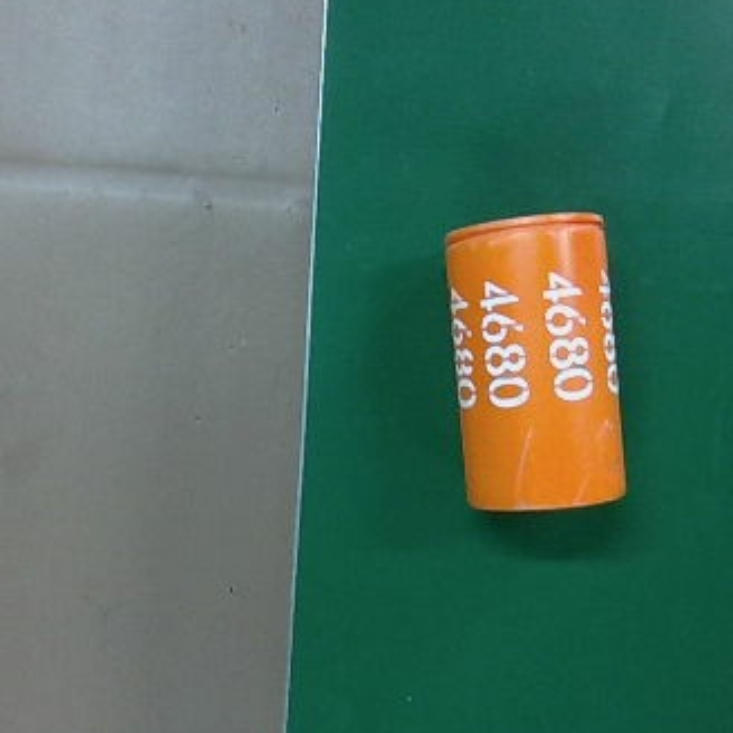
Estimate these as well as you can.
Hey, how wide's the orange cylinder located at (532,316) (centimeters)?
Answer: 4.6 centimeters.
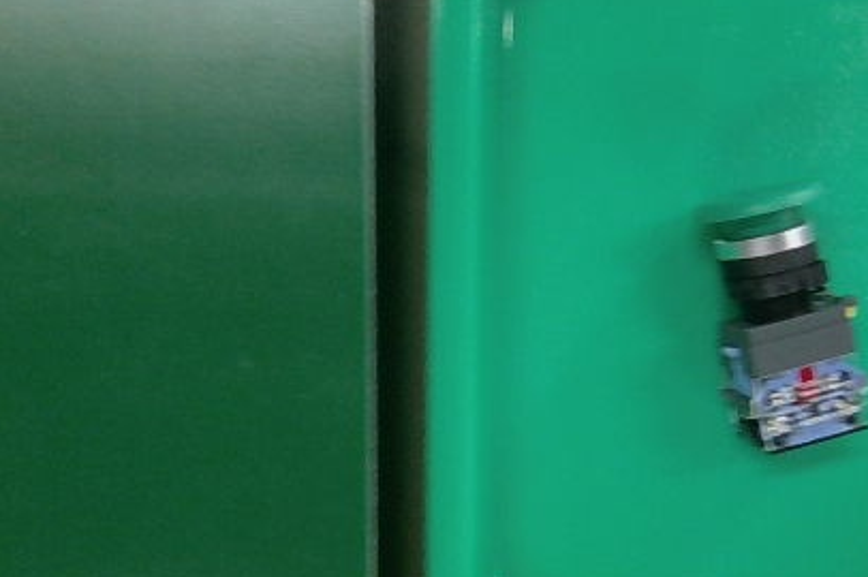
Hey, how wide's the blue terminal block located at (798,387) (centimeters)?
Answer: 3.9 centimeters.
